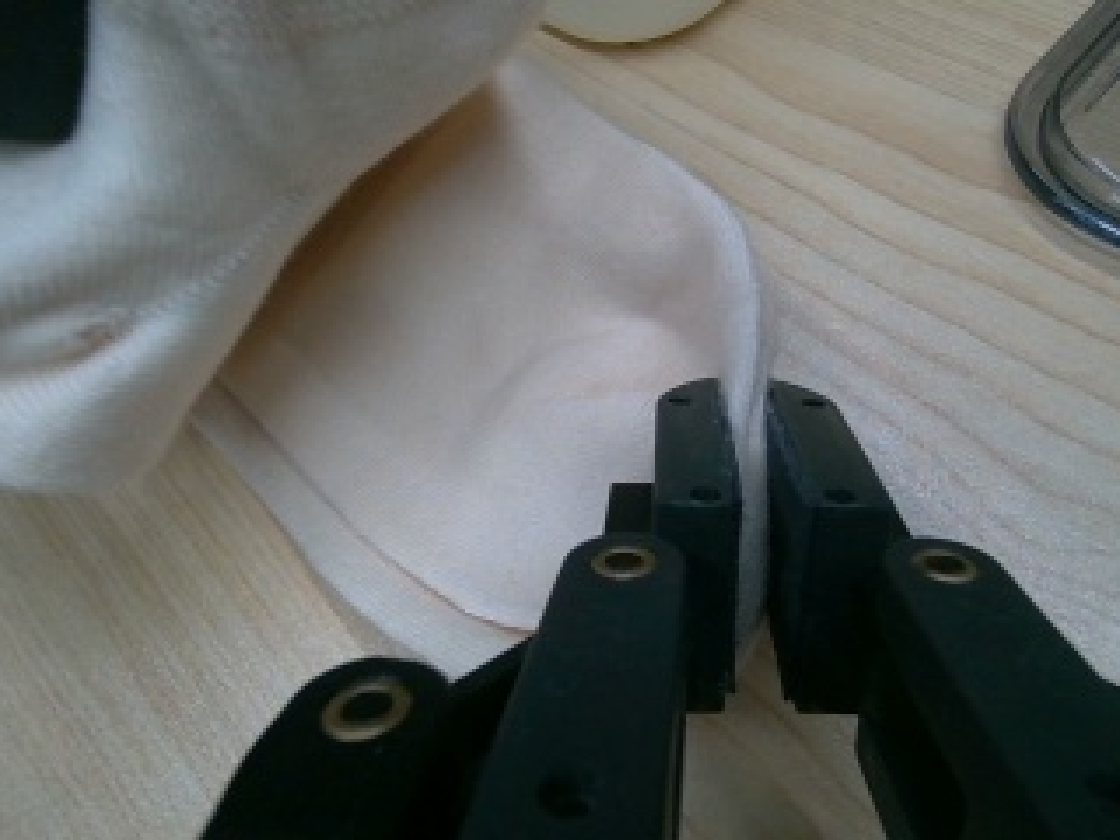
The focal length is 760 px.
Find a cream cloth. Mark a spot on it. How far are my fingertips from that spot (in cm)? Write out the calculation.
Where the fingertips would meet: pixel (734, 463), depth ≈ 11.2 cm
Cream cloth: pixel (519, 288), depth ≈ 11.7 cm
Ahead = object depth − fingertip depth = 11.7 − 11.2 = 0.5 cm
Right of the fingertips ≈ -3.2 cm
Down from the fingertips ≈ -2.7 cm
Distance = √(ahead² + right² + down²) = √(0.5² + (-3.2)² + (-2.7)²) = 4.2 cm
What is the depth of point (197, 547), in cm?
12.5
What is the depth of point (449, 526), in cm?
10.2
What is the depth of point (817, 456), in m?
0.08
